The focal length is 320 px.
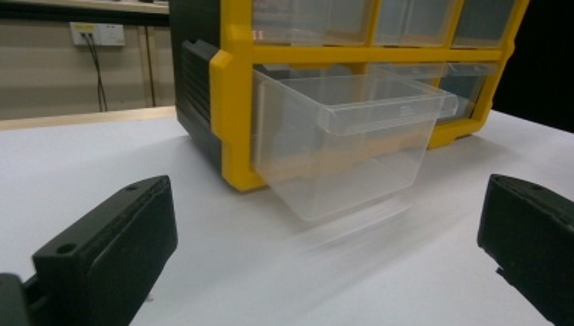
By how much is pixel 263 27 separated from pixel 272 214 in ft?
0.463

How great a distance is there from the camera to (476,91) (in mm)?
425

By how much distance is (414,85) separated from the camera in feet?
0.823

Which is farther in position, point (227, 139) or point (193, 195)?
point (193, 195)

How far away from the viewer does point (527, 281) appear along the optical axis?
7.3 cm

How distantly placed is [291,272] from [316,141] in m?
0.086

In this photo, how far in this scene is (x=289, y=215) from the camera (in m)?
0.255

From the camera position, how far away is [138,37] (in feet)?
3.753

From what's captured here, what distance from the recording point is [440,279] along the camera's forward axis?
208 mm

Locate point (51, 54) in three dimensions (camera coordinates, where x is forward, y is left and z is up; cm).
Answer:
(104.9, 76.5, 35.2)

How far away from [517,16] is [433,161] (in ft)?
0.688

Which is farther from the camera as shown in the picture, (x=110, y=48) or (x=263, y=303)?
(x=110, y=48)

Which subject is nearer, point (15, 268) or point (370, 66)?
point (15, 268)

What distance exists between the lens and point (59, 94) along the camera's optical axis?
1.105m

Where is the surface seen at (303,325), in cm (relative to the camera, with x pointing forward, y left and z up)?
(17.1, -0.9, -8.9)

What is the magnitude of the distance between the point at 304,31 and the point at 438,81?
0.198 m

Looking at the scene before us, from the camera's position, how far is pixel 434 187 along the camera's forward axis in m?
0.315

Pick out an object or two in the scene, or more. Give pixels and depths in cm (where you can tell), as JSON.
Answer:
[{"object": "clear drawer", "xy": [351, 138]}, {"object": "power socket", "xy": [97, 34], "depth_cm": 107.1}]
